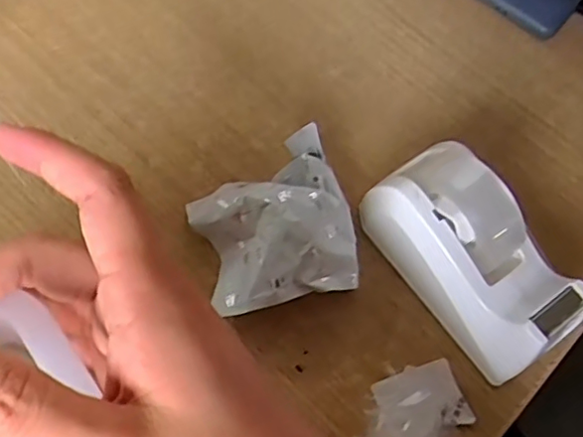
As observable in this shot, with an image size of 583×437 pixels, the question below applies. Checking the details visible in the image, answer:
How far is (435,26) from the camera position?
1.245 feet

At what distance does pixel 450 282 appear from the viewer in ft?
0.897

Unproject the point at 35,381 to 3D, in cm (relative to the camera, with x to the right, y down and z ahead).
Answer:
(-7.7, 4.9, 18.2)

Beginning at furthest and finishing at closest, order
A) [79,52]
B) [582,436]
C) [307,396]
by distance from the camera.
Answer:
[582,436], [79,52], [307,396]

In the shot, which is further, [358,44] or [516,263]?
[358,44]

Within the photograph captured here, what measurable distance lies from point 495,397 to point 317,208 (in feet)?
0.424

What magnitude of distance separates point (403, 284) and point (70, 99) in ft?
0.740

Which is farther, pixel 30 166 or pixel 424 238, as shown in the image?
pixel 424 238

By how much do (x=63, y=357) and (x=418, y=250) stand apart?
15.6 centimetres

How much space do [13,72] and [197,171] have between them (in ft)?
0.441

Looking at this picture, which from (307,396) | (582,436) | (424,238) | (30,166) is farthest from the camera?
(582,436)

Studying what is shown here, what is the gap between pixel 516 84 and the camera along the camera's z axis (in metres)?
0.365

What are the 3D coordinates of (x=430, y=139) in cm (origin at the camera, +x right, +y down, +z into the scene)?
(7.9, -4.5, 34.3)

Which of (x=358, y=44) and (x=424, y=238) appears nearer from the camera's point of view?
(x=424, y=238)

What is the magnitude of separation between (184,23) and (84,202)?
212 mm

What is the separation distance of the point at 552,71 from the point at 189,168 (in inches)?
9.03

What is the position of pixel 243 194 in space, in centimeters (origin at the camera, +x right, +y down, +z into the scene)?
(-2.5, -1.3, 31.6)

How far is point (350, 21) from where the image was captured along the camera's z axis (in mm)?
379

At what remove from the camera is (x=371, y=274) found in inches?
12.62

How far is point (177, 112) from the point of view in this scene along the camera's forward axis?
0.359 m

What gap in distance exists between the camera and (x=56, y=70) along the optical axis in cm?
37.3

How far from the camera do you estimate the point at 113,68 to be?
1.219 feet

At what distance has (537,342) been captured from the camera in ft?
0.827
